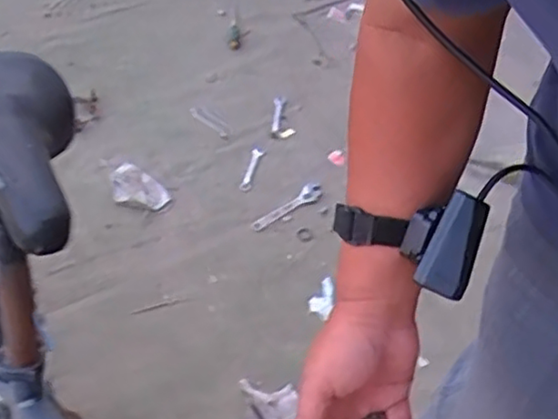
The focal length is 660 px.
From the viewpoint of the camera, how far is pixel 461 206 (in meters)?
0.427

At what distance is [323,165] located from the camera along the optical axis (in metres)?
1.502

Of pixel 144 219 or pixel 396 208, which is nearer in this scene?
pixel 396 208

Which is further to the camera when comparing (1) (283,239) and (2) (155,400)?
(1) (283,239)

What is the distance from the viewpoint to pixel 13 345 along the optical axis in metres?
0.612

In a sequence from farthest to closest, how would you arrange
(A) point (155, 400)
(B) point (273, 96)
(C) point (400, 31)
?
(B) point (273, 96)
(A) point (155, 400)
(C) point (400, 31)

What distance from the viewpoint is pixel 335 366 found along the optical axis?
46.4 cm

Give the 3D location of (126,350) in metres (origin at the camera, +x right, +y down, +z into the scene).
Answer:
(-0.287, 0.266, 1.257)

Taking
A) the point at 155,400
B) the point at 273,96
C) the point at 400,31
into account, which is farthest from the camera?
the point at 273,96

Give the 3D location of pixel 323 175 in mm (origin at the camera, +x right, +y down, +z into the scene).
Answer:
(101, -77, 1487)

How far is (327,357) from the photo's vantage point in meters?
0.463

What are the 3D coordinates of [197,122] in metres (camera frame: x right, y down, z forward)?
(-0.189, -0.203, 1.550)

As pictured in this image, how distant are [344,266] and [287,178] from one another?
1.028m

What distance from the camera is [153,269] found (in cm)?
135.0

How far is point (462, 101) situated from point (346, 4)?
56.91 inches

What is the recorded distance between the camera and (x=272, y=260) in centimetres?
135.2

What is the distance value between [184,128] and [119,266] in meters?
0.376

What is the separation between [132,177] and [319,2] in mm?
765

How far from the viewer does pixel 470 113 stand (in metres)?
0.441

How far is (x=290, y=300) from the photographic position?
1306 millimetres

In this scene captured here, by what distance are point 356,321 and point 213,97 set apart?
47.89 inches

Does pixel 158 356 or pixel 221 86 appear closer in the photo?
pixel 158 356

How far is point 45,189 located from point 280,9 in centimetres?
147.3
